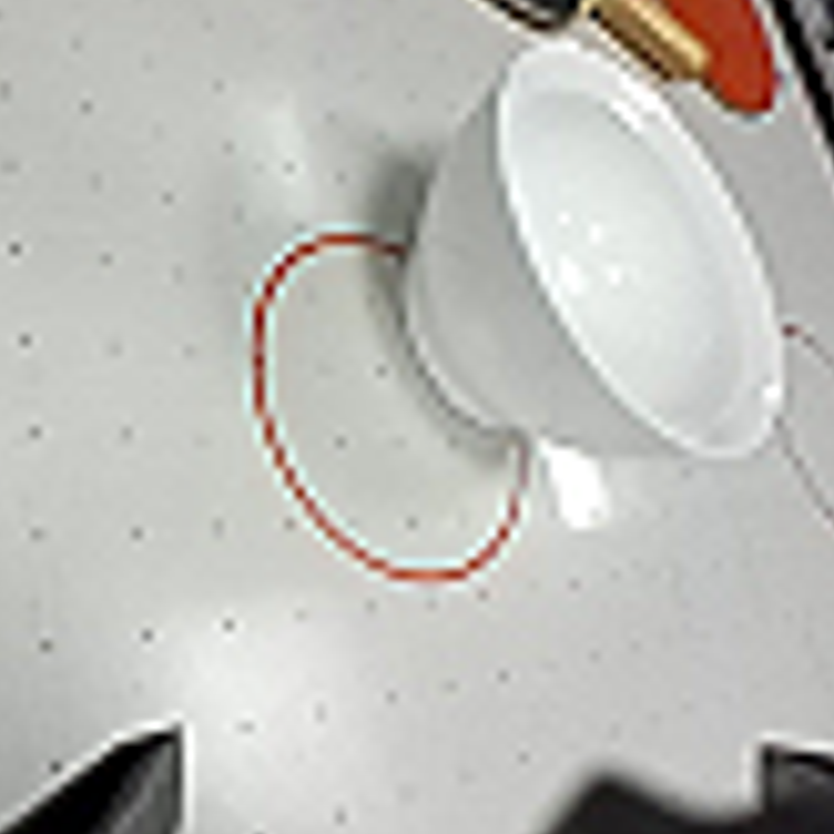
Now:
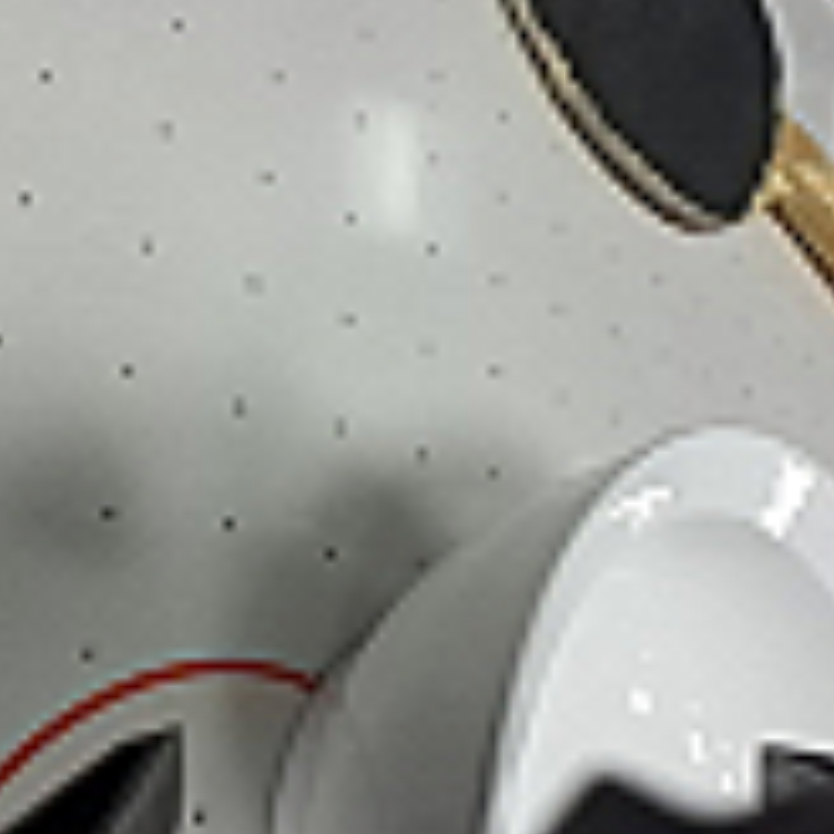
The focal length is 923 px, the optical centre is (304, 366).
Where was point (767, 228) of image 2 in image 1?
[592, 27]
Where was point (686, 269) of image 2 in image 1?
[547, 54]
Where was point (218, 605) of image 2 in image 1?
[346, 211]
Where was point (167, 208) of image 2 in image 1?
[261, 23]
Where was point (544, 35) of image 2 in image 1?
out of view
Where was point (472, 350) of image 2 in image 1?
[434, 98]
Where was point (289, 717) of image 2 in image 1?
[395, 267]
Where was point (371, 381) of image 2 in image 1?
[385, 111]
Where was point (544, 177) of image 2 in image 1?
[447, 2]
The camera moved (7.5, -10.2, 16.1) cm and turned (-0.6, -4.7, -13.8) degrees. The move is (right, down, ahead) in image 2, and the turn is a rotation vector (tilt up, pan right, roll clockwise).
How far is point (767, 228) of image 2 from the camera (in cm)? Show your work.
Same point in image 1: (592, 27)
Lens distortion: small
Without the rotation = (592, 27) rotated by (0.6, 4.7, 13.8) degrees = (756, 95)
Parallax in y = 95 - 228 = -133 px
Pixels from centre = 95 - 366 = -271 px
Depth = (focal length · move down - pixels from centre · move ahead) / parallax = (923 · (-10.2) - (-271) · 16.1) / (-133) = (-9414.6 - (-4363.1)) / (-133) = -5051.5 / (-133) = 38.0 cm
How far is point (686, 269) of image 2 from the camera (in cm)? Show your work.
Same point in image 1: (547, 54)
Lens distortion: small
Without the rotation = (547, 54) rotated by (0.6, 4.7, 13.8) degrees = (702, 113)
Parallax in y = 113 - 269 = -156 px
Pixels from centre = 113 - 366 = -253 px
Depth = (focal length · move down - pixels from centre · move ahead) / parallax = (923 · (-10.2) - (-253) · 16.1) / (-156) = (-9414.6 - (-4073.3)) / (-156) = -5341.3 / (-156) = 34.2 cm
